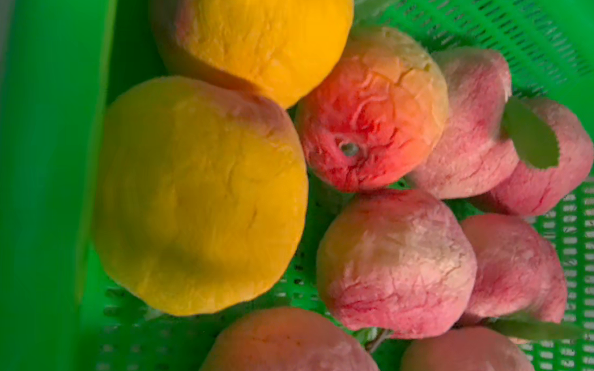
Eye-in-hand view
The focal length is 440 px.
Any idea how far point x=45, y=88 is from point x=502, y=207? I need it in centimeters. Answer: Approximately 24.4 centimeters.
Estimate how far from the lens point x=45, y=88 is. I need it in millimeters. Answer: Depth: 67 millimeters.
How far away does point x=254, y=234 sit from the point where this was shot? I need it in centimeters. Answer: Looks like 12.1 centimeters.
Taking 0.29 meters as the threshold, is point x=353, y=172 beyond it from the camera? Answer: no
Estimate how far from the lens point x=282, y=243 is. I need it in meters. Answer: Roughly 0.126 meters from the viewpoint.
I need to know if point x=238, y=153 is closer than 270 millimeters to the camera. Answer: yes
